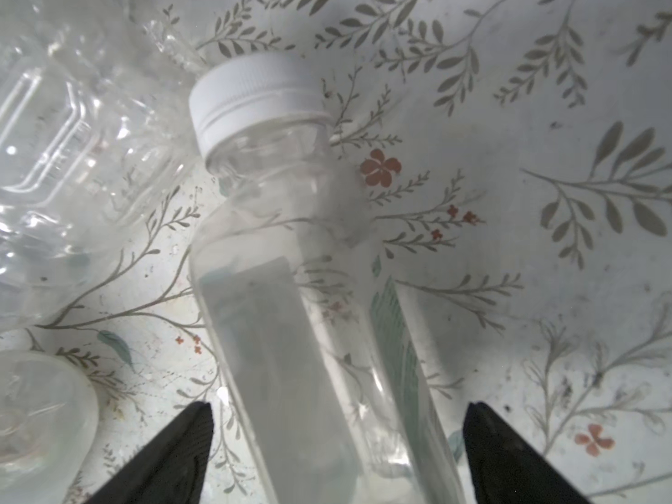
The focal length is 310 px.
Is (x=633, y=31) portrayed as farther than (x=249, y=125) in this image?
Yes

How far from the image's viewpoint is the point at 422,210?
11.8 cm

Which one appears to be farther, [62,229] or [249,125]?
[62,229]

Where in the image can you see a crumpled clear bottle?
(35, 144)

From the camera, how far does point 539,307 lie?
0.114 m

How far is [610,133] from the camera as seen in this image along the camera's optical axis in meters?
0.101

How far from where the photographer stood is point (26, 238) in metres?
0.103

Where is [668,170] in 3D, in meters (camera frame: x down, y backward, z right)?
(-0.025, -0.099, 0.110)

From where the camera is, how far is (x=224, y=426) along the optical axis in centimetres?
15.4

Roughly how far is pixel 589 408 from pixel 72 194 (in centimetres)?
19.7

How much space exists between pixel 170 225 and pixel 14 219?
52 mm

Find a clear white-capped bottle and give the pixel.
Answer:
(295,261)

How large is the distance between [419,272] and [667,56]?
4.00 inches

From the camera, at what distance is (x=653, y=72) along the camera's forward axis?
0.316 ft

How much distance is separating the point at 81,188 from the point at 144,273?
58mm

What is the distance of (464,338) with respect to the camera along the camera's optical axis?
4.78 inches

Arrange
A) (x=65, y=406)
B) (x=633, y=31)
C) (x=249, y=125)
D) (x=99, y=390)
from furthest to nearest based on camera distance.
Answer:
(x=99, y=390)
(x=65, y=406)
(x=633, y=31)
(x=249, y=125)

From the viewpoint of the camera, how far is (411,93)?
0.371 ft

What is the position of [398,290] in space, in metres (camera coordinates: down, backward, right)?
(0.015, -0.125, 0.026)
